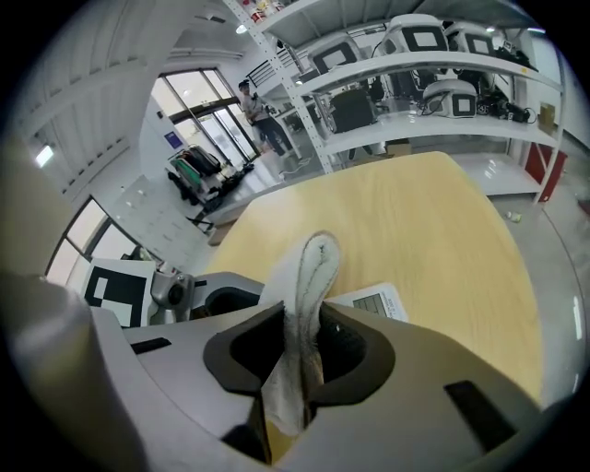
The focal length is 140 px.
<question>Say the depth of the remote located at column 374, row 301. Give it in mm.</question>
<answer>106 millimeters</answer>
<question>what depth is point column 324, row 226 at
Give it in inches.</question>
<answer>8.9 inches</answer>
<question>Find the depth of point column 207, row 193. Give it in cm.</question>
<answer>278.2 centimeters</answer>
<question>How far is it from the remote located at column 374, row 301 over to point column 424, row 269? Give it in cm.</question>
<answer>6.5 centimeters</answer>
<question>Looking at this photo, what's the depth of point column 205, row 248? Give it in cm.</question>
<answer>239.4 centimeters</answer>
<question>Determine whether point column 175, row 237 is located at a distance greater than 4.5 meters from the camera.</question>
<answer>no</answer>
